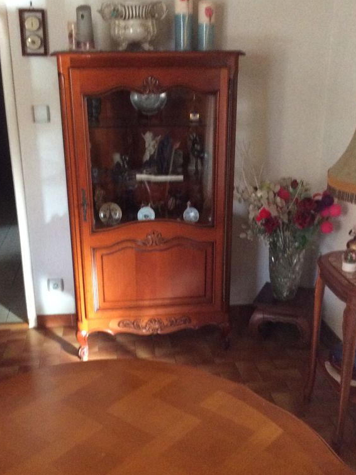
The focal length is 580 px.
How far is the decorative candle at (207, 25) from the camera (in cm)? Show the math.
Edge pixels: (206, 0), (205, 50)
Actual size ≈ 22.9 cm
Size in the image = √((206 - 205)² + (50 - 0)²) = 50 px
Distance = focal length · actual size / size in the image = 580 · 22.9 / 50 = 265.6 cm
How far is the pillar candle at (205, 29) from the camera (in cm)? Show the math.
Edge pixels: (206, 0), (205, 50)
Actual size ≈ 22.9 cm
Size in the image = √((206 - 205)² + (50 - 0)²) = 50 px
Distance = focal length · actual size / size in the image = 580 · 22.9 / 50 = 265.6 cm
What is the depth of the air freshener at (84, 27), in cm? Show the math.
Edge pixels: (82, 5), (86, 50)
Actual size ≈ 20.6 cm
Size in the image = √((86 - 82)² + (50 - 5)²) = 45 px
Distance = focal length · actual size / size in the image = 580 · 20.6 / 45 = 265.5 cm
